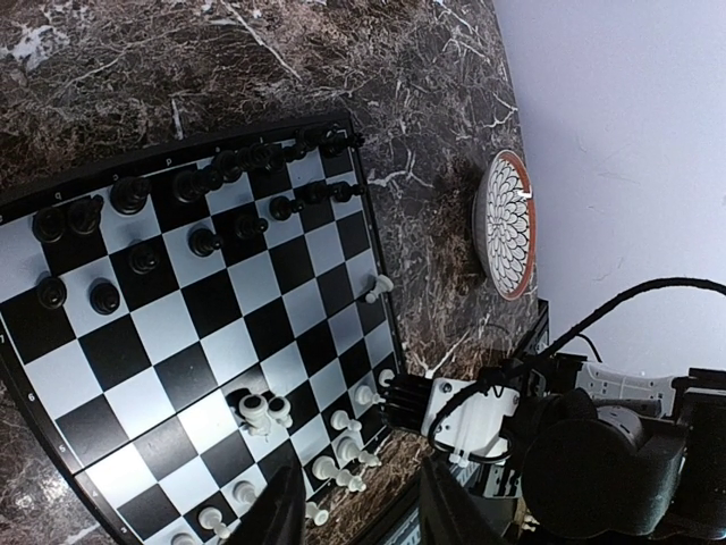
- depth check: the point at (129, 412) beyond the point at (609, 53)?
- no
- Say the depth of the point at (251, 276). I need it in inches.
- 9 inches
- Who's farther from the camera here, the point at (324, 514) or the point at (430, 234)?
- the point at (430, 234)
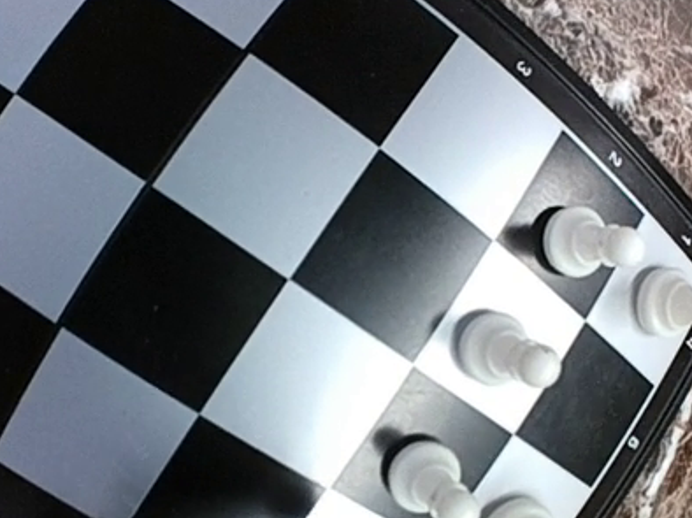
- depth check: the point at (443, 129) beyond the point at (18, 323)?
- yes
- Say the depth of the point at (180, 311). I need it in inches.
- 4 inches
